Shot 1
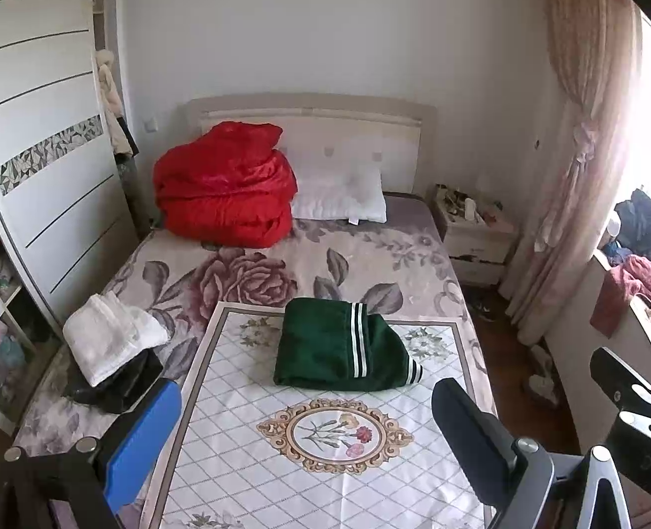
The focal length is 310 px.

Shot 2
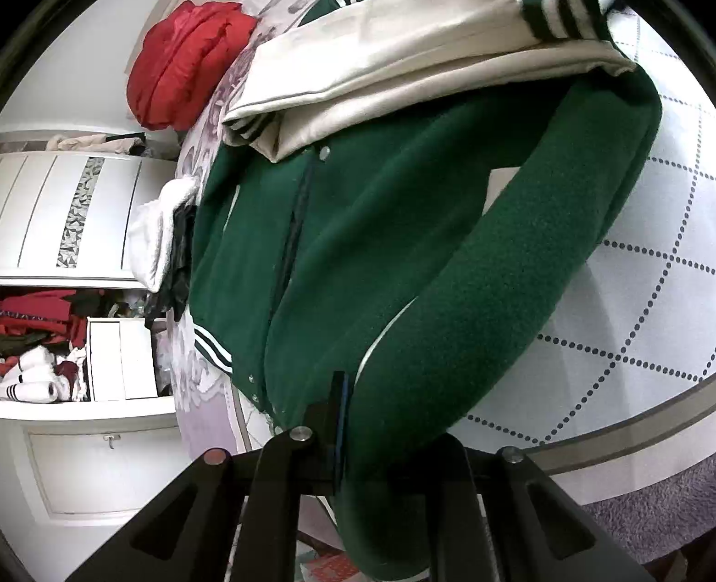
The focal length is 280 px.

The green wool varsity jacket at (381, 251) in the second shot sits 17.6 cm from the camera.
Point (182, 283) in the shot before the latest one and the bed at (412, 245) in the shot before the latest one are 93.6 cm apart.
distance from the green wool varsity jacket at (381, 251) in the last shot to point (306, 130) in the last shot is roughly 16.2 cm
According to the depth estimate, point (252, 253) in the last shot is 30.7 cm from the camera.
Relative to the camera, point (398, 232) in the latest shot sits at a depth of 16.9 cm.
